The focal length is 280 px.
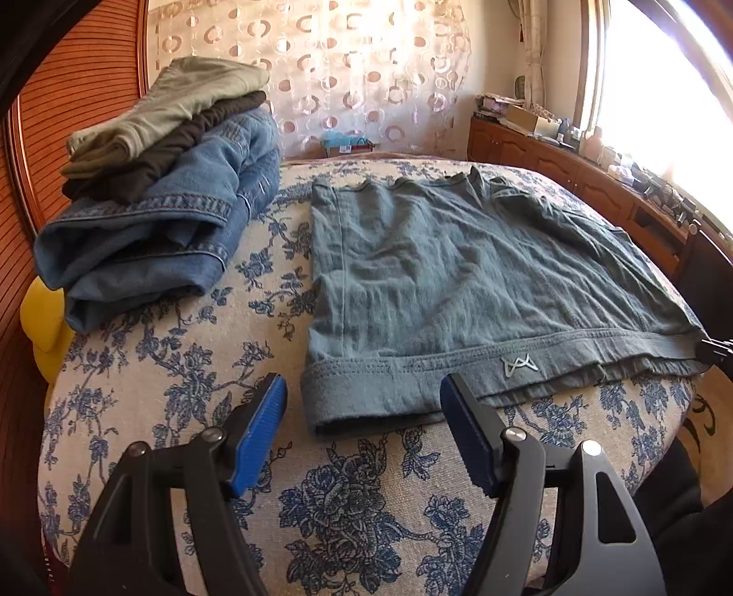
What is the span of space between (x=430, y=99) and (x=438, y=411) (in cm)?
221.0

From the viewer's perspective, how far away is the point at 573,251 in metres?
0.227

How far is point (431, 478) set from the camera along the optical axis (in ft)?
0.329

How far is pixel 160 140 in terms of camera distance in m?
0.126

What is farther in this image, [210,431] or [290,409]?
[290,409]

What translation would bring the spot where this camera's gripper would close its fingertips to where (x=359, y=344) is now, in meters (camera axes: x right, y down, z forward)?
(-0.002, -0.015, 0.008)

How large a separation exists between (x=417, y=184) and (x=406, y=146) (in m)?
1.931

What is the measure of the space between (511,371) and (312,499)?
114 mm

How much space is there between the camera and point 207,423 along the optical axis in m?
0.113

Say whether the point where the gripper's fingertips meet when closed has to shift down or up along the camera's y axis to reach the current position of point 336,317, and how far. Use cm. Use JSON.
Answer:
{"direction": "up", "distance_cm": 2.8}

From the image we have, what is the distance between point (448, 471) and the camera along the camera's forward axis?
0.335ft

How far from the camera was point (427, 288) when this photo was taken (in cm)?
16.9

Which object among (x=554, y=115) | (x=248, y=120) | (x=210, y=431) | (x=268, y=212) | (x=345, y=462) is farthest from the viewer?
(x=554, y=115)

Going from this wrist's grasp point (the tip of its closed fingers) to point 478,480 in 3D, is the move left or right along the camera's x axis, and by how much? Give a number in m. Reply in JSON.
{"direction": "right", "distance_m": 0.034}

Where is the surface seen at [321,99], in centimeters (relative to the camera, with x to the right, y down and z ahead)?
(-29.3, -141.5, 155.5)

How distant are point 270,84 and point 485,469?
210.8 cm

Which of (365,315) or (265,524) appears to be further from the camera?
(365,315)

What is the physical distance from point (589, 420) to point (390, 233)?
0.194m

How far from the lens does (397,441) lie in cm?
11.3

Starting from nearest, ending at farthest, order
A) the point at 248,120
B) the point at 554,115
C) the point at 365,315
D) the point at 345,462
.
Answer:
the point at 345,462 → the point at 365,315 → the point at 248,120 → the point at 554,115

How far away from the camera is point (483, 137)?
1736mm

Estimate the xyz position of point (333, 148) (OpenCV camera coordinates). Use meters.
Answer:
(-0.208, -1.063, 1.701)

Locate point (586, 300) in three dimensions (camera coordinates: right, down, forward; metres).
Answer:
(0.175, -0.004, 0.171)

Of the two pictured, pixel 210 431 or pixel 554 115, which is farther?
pixel 554 115

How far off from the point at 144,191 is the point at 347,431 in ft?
0.581

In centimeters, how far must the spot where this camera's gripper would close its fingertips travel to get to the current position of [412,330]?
3.8

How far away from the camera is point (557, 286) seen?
0.179m
